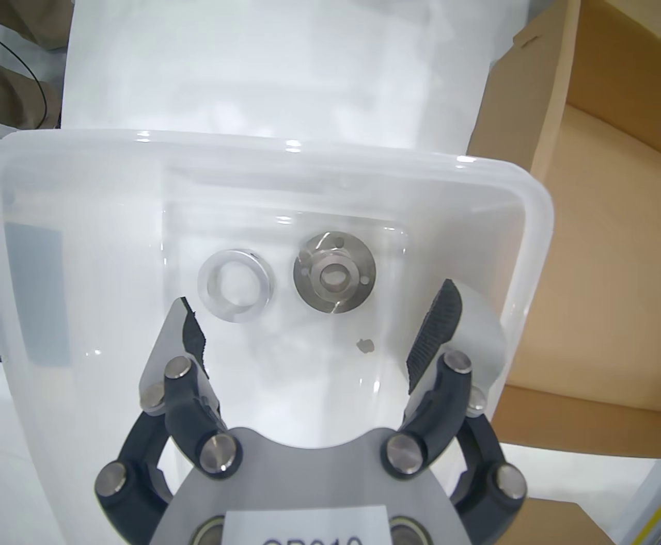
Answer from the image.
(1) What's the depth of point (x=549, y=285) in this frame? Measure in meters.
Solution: 0.181
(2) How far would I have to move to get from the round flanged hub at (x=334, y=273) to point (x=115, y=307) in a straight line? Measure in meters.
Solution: 0.176
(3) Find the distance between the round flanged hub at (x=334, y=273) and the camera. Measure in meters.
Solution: 0.184
